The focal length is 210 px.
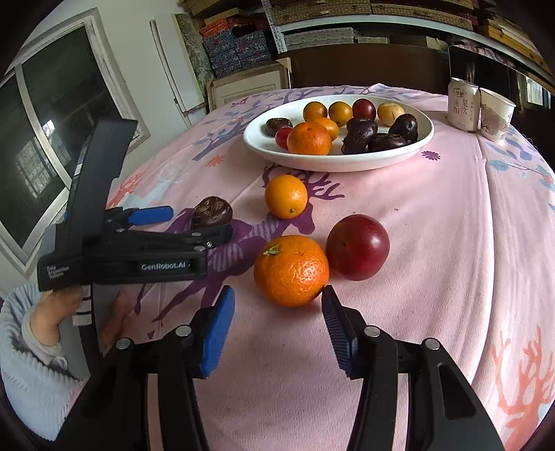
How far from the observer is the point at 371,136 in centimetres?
18.3

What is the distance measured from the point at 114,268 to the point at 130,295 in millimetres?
101

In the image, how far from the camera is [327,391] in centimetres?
9.1

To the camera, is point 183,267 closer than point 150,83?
Yes

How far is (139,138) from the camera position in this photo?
3.431 ft

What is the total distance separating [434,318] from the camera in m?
0.098

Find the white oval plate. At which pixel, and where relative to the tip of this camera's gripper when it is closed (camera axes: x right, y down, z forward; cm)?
(333,161), offset (4.5, -10.0, 4.1)

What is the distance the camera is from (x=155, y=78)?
0.908m

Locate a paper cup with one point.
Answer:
[495, 112]

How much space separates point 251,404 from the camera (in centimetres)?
9.4

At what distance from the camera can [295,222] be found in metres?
0.182

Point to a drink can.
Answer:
(463, 104)

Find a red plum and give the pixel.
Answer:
[358, 247]

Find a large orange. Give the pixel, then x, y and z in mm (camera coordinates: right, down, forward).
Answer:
[291,270], at (6, 18, 110)

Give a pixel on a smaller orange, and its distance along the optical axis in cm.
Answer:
[286,196], 16.6 cm

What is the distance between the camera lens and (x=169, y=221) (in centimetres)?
23.4

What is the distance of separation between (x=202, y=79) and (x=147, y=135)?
58.9 centimetres

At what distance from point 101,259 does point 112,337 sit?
95 mm

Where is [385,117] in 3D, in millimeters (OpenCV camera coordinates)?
(149, -166, 238)

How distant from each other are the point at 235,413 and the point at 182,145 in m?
0.485

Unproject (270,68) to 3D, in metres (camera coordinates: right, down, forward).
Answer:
(-0.052, -0.967, 0.947)

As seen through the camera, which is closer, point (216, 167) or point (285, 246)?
point (285, 246)

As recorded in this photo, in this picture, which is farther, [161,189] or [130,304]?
[161,189]
